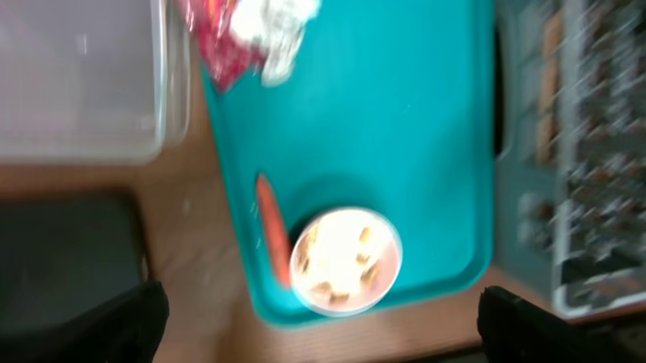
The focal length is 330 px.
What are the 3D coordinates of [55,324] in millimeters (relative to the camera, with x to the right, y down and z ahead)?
(-298, 157, 360)

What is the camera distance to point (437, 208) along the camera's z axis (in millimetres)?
400

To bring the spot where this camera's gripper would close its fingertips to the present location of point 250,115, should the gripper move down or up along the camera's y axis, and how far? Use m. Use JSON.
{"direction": "up", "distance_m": 0.103}

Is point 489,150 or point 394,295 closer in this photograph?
point 489,150

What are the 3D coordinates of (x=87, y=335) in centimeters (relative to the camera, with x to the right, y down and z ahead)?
(-4.7, 3.0, 6.5)

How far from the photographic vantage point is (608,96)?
38.6 cm

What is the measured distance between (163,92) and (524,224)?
40.3cm

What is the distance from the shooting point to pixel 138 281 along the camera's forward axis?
0.35 meters

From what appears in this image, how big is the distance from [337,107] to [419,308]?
0.928 ft

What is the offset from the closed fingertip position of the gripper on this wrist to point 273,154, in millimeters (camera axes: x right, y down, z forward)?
(-54, -63, 259)

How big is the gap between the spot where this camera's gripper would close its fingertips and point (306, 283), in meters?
0.28

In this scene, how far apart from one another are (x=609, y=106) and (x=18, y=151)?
25.54 inches

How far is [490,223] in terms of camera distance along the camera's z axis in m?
0.40

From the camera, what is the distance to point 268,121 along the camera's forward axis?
34.6 cm

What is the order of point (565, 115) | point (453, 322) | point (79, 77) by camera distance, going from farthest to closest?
point (453, 322) → point (79, 77) → point (565, 115)

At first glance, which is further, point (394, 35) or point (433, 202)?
point (433, 202)

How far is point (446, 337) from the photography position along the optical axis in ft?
1.48

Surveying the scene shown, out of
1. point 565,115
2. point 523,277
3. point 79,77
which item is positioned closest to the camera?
point 565,115

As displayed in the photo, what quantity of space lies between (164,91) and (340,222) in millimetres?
228

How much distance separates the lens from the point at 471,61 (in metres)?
0.36

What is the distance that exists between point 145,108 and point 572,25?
391 millimetres

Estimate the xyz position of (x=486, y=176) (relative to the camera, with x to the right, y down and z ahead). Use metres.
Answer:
(0.194, -0.006, 0.391)

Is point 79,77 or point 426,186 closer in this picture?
point 79,77

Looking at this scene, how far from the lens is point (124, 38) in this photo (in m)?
0.31

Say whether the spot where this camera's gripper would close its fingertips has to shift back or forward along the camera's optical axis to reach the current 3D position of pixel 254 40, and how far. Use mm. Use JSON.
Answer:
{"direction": "forward", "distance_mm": 208}

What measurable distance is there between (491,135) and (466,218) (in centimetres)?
10.5

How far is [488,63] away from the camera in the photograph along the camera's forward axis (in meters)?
0.35
